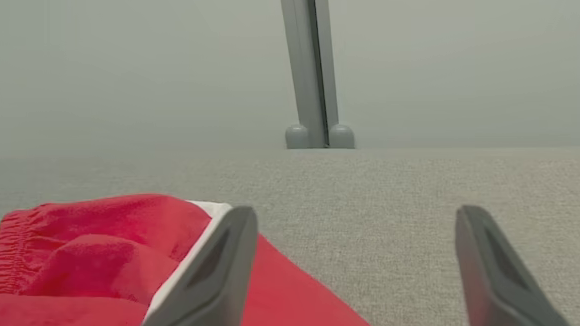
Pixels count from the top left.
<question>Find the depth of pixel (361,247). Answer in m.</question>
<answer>0.312</answer>
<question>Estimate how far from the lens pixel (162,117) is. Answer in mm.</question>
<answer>843</answer>
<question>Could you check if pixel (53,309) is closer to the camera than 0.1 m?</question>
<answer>No.</answer>
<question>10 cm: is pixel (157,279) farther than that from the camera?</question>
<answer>Yes.</answer>
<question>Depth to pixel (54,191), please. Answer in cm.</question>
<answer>44.3</answer>
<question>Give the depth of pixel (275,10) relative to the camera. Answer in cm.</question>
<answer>71.1</answer>
